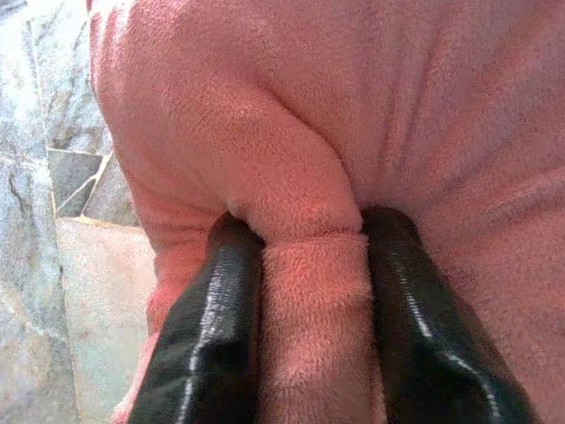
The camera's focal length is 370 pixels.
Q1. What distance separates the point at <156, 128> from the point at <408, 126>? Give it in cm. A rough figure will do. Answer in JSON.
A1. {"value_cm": 6}

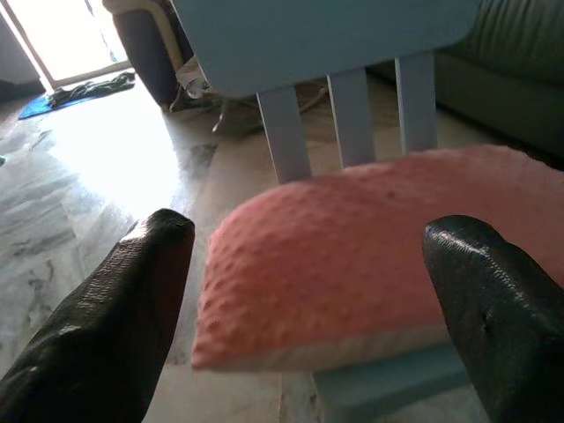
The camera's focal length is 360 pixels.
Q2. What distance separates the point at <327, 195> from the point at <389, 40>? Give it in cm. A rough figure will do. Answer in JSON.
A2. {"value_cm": 20}

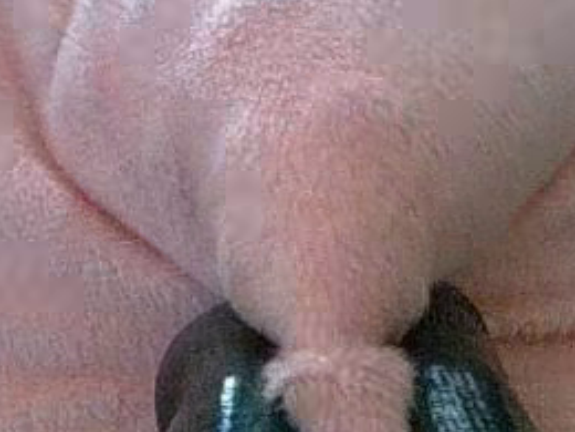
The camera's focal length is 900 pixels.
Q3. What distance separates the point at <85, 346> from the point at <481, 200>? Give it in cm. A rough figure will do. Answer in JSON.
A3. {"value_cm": 5}

